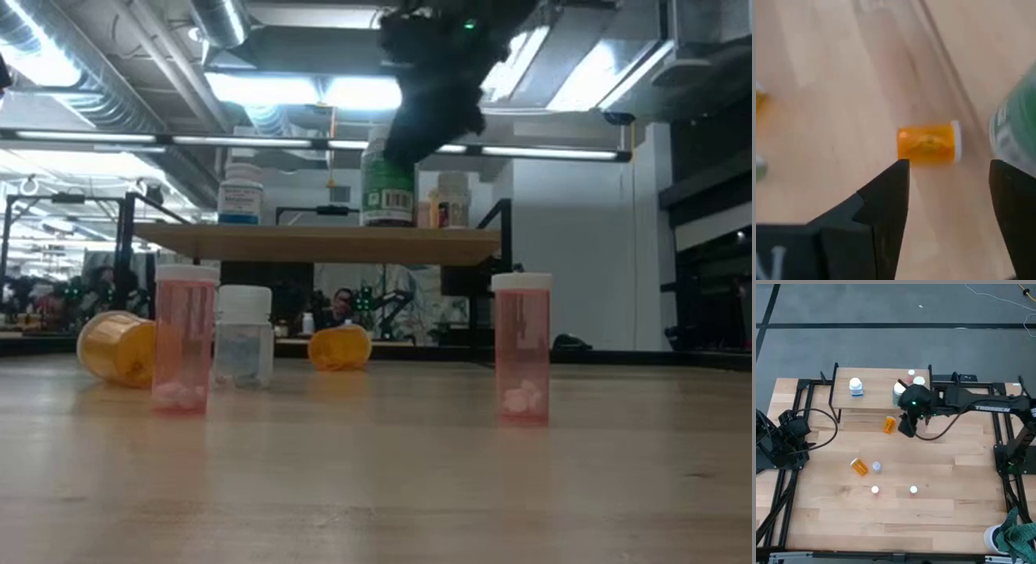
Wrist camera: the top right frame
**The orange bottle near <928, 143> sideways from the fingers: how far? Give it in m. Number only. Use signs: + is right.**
-0.006

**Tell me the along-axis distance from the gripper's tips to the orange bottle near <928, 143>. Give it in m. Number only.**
0.164

